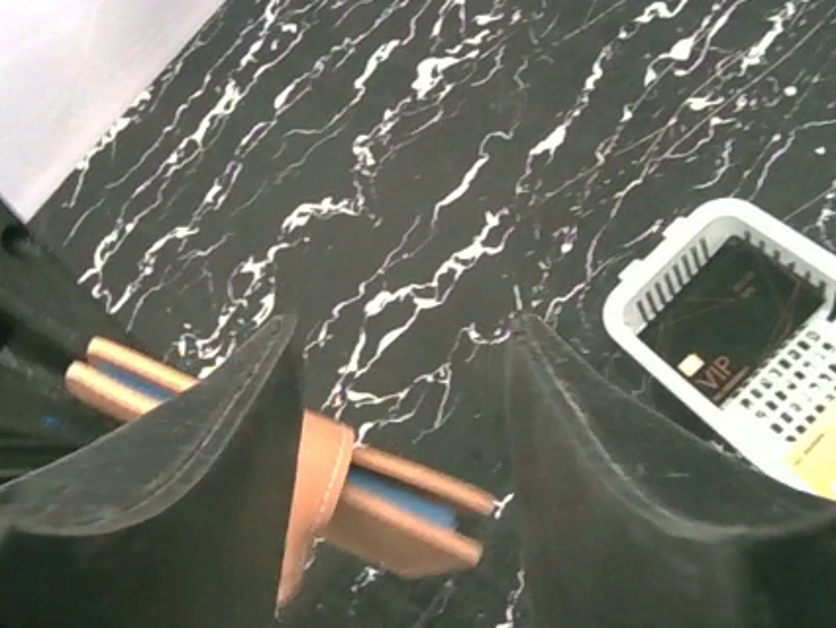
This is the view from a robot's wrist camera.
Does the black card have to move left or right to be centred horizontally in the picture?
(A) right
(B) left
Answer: (B)
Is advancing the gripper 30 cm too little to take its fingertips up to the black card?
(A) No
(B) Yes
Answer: (A)
